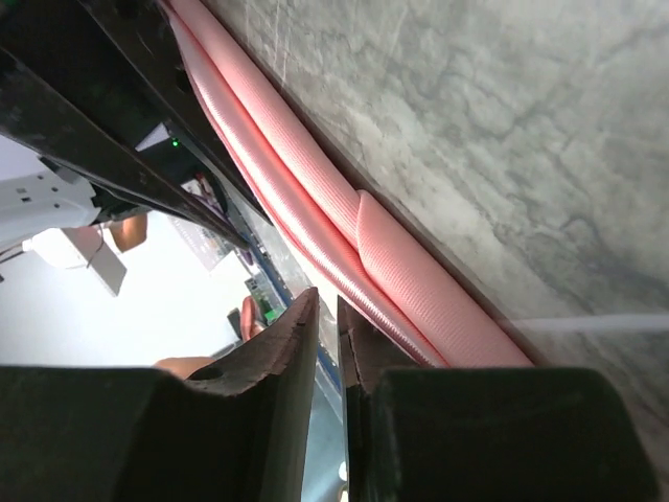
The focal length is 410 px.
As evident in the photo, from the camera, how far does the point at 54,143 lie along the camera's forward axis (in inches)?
5.45

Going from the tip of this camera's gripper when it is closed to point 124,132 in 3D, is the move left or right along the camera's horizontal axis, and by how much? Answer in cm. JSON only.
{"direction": "left", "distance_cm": 8.2}

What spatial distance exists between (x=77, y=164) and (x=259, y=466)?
13.4 cm

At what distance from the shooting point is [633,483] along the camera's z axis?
29 mm

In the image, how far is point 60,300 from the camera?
2770 mm

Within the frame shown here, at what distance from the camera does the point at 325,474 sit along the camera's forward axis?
0.92 meters

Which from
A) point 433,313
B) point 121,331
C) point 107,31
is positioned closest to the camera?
point 433,313

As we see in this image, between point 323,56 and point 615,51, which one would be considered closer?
point 615,51

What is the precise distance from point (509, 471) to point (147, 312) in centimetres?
307.1

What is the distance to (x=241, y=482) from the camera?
61 millimetres

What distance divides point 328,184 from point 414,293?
0.04 m

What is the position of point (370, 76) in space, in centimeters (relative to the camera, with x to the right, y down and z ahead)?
(0.5, -3.0, 7.1)

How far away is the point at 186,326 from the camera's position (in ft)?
9.02

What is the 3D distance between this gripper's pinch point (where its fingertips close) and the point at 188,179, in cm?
45.9

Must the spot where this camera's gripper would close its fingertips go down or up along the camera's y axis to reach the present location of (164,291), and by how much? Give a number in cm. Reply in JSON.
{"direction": "down", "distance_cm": 27.2}

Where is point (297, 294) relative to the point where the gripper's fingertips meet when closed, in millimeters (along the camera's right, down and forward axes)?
(-34, 21, 212)

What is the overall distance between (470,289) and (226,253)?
1109 mm

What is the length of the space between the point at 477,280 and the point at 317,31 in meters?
0.06

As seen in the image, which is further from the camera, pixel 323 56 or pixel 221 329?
pixel 221 329

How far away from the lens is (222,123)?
5.01 inches

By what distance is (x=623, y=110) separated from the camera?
0.120ft

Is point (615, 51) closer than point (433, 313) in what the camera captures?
Yes

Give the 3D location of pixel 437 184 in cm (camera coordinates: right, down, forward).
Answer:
(1.6, -1.1, 7.0)

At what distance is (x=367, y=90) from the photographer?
0.07 m

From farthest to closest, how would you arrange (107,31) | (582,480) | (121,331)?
(121,331) > (107,31) > (582,480)

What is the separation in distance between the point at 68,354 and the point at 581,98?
331.6cm

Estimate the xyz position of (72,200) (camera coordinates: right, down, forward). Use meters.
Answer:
(-0.299, -0.054, 0.451)
